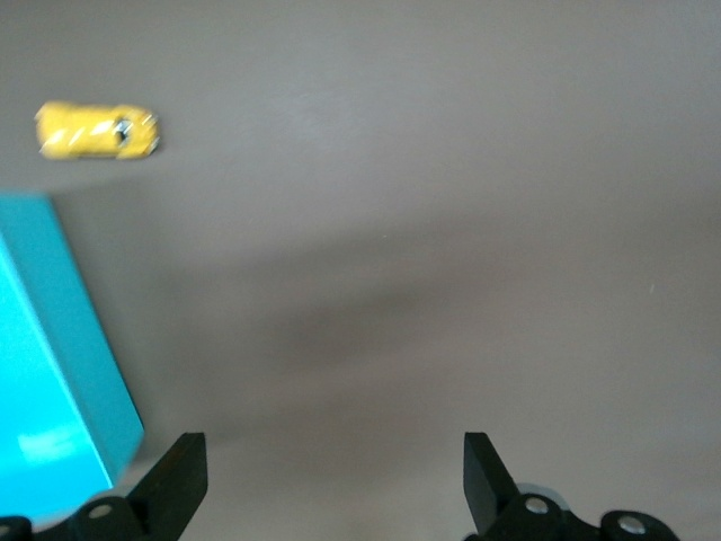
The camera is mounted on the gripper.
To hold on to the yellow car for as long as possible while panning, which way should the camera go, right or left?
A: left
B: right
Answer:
A
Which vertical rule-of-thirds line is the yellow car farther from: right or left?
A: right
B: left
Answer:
A
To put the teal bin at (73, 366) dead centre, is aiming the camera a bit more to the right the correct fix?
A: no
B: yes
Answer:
A
